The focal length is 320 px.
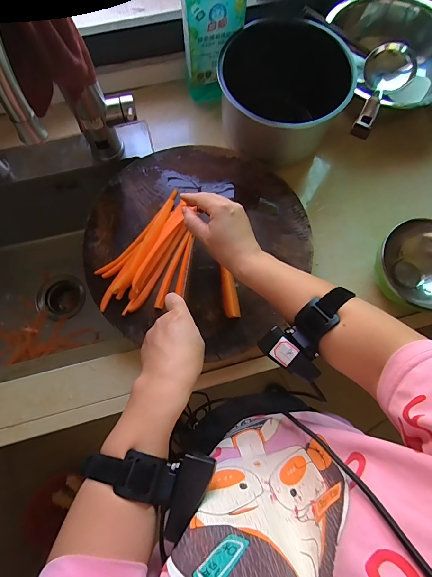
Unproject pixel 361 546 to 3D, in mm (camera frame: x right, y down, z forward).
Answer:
(94, 166, 206)

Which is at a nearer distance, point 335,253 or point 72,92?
point 72,92

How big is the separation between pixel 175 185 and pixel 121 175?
0.096 meters

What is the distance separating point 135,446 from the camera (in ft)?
0.942

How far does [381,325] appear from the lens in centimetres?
31.1

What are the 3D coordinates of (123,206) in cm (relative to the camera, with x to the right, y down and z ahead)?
(-15.4, -13.7, 53.3)

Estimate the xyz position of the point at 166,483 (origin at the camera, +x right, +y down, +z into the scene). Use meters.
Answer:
(-0.046, 0.178, 0.291)

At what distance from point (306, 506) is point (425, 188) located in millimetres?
597

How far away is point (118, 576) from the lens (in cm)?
24.5

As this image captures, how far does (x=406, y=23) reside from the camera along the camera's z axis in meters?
0.570

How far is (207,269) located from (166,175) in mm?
187

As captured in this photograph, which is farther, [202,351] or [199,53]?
[199,53]

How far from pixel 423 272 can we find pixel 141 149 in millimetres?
544

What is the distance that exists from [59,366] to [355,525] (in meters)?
0.452

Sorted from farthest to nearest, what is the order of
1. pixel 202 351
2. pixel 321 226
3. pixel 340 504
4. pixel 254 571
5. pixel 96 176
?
pixel 96 176 > pixel 321 226 > pixel 202 351 > pixel 340 504 > pixel 254 571

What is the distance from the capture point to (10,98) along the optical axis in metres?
0.292

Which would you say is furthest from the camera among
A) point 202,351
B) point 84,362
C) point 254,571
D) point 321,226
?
point 321,226

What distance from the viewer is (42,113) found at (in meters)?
0.395

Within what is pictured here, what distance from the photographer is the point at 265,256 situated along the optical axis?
39.1cm

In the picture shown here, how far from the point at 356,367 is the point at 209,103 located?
582 millimetres

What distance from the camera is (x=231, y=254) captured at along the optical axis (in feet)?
1.294

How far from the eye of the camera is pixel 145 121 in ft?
2.046

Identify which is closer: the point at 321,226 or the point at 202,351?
the point at 202,351
